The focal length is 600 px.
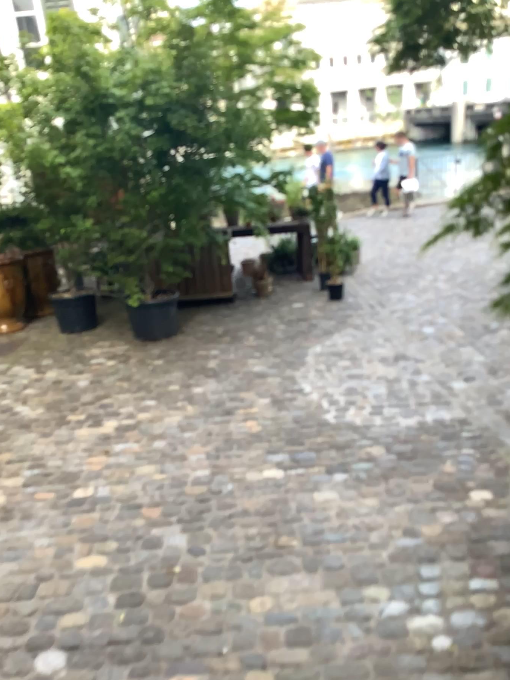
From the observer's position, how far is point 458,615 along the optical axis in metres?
2.02

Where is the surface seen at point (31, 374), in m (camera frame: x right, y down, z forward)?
(-1.76, 0.28, 4.71)

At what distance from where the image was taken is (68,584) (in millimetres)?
2292

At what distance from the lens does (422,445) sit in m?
3.17

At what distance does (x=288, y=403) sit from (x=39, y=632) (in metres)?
2.11

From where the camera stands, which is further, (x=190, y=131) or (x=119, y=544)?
(x=190, y=131)

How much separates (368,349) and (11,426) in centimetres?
265

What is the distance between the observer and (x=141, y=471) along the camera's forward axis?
3104 mm

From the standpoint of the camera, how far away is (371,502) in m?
2.69

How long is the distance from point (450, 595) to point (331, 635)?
0.47 meters

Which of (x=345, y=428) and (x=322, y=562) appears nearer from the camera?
(x=322, y=562)

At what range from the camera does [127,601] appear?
7.17ft

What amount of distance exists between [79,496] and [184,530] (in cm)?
63

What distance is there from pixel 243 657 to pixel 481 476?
4.87 ft

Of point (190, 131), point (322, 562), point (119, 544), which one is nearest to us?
point (322, 562)

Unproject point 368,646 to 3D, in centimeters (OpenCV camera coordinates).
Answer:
(36, 97, 190)

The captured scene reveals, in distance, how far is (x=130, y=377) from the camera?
14.8 ft

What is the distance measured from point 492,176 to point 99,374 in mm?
3928

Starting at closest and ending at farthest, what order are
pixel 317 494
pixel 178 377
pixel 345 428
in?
pixel 317 494 → pixel 345 428 → pixel 178 377

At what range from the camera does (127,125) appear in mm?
4609

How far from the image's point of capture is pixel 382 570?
7.39 feet

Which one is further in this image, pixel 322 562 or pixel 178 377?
pixel 178 377

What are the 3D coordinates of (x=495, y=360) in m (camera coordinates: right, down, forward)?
(1.71, 0.15, 4.25)
